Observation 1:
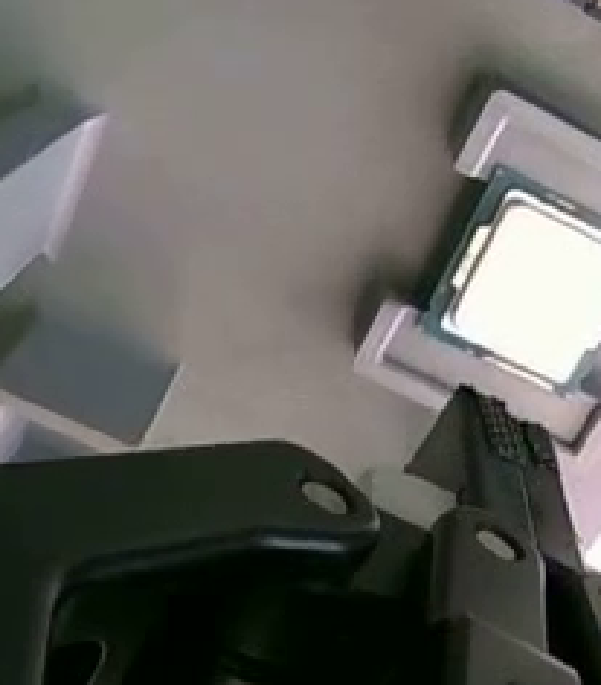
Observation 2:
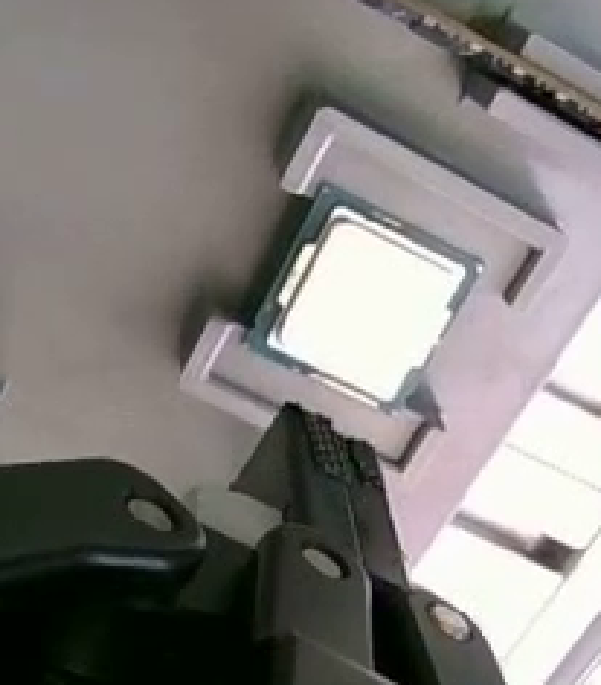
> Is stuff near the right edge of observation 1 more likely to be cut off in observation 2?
no
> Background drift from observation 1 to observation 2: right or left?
left
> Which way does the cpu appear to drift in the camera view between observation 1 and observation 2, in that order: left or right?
left
